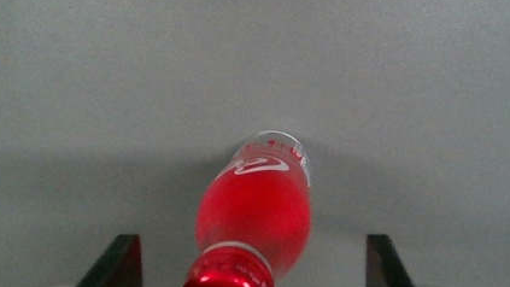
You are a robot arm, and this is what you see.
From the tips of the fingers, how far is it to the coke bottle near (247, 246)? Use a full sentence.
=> The gap from the gripper tips to the coke bottle near (247, 246) is around 11mm.
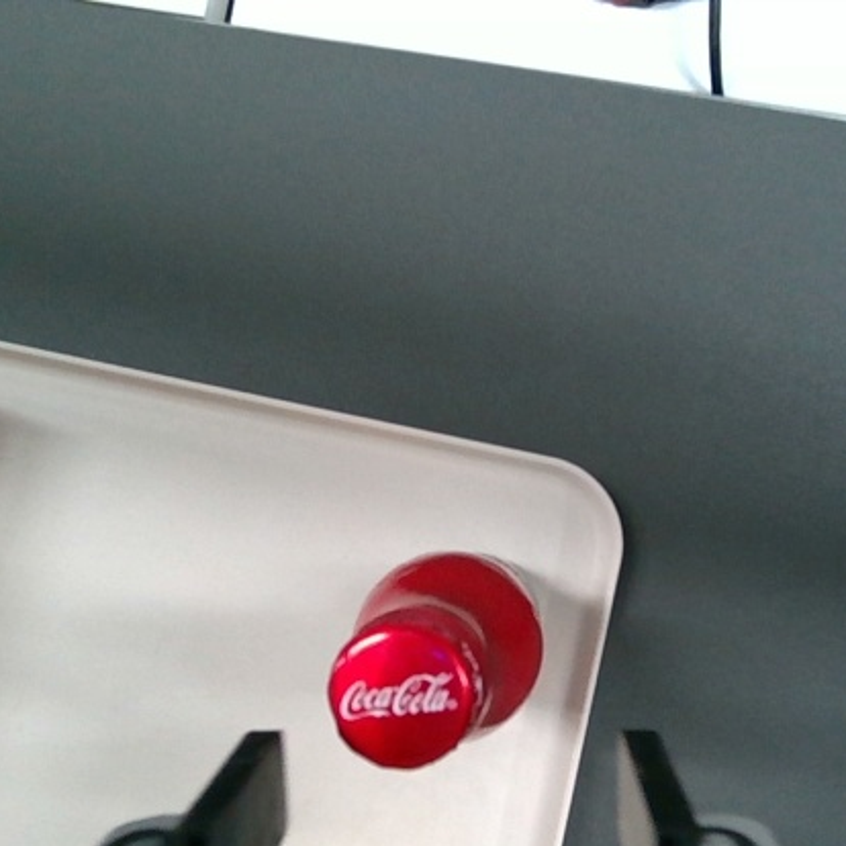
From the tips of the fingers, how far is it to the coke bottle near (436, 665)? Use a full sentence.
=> The gap from the gripper tips to the coke bottle near (436, 665) is around 27mm.
